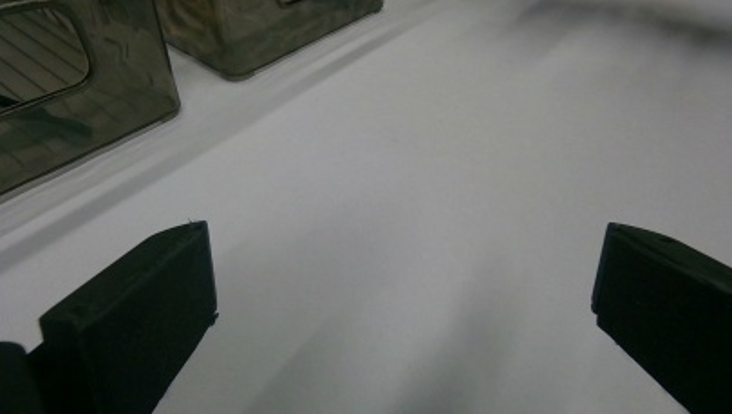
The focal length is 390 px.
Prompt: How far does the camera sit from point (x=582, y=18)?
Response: 32.6cm.

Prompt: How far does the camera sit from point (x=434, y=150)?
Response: 19.7cm.

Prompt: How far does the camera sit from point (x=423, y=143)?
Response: 20.0cm.

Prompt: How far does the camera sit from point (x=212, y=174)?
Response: 17.3cm.

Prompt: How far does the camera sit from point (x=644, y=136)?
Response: 22.4cm.

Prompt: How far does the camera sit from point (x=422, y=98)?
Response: 22.6cm.

